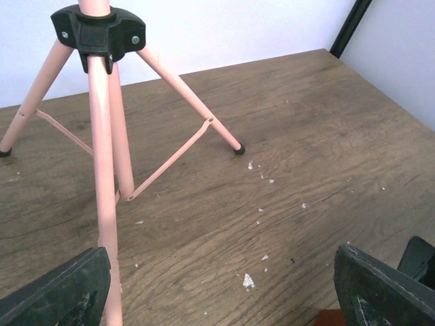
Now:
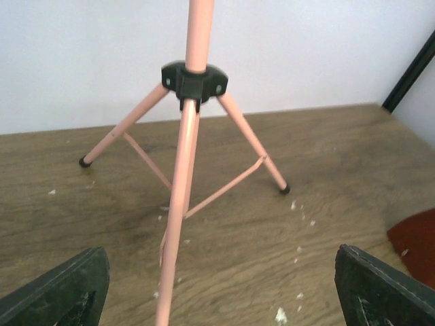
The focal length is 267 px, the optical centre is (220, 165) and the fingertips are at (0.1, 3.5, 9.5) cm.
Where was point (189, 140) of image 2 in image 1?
[105, 108]
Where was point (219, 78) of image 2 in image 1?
[133, 25]
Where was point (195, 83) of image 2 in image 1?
[97, 32]
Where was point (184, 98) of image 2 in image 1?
[86, 55]
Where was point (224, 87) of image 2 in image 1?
[143, 38]
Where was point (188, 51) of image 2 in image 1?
out of view
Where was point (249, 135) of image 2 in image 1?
[187, 95]
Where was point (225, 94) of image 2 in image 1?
[146, 48]
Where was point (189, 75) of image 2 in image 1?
[87, 21]
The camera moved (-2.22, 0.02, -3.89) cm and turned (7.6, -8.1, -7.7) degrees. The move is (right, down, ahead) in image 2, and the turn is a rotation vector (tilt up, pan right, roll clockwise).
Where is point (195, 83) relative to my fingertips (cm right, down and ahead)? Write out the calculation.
Same point in image 1: (97, 32)
Lens distortion: small
Without the rotation = (97, 32) rotated by (-7.6, 8.1, 7.7) degrees = (160, 68)
Parallax in x = 160 - 195 = -35 px
Pixels from centre = 160 - 220 = -60 px
Depth = (focal length * move right - pixels from centre * move ahead) / parallax = (267 * (-2.22) - (-60) * (-3.89)) / (-35) = (-592.74 - 233.4) / (-35) = -826.14 / (-35) = 23.6 cm
Right of the camera = (x - centre x) * depth / focal length = (195 - 220) * 23.6 / 267 = -2.2 cm
Down from the camera = (y - centre y) * depth / focal length = (83 - 165) * 23.6 / 267 = -7.2 cm
Offset = (right, down, depth) - fingertips = (-2.2, -7.2, 23.6) - (0.1, 3.5, 9.5) = (-2.3, -10.7, 14.1) cm
If I closed now, would that point be between the fingertips? no
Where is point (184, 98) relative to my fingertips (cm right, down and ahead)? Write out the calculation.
Same point in image 1: (86, 55)
Lens distortion: small
Without the rotation = (86, 55) rotated by (-7.6, 8.1, 7.7) degrees = (147, 86)
Parallax in x = 147 - 184 = -37 px
Pixels from centre = 147 - 220 = -73 px
Depth = (focal length * move right - pixels from centre * move ahead) / parallax = (267 * (-2.22) - (-73) * (-3.89)) / (-37) = (-592.74 - 283.97) / (-37) = -876.71 / (-37) = 23.7 cm
Right of the camera = (x - centre x) * depth / focal length = (184 - 220) * 23.7 / 267 = -3.2 cm
Down from the camera = (y - centre y) * depth / focal length = (98 - 165) * 23.7 / 267 = -5.9 cm
Offset = (right, down, depth) - fingertips = (-3.2, -5.9, 23.7) - (0.1, 3.5, 9.5) = (-3.3, -9.4, 14.2) cm
If I closed now, would that point be between the fingertips? no
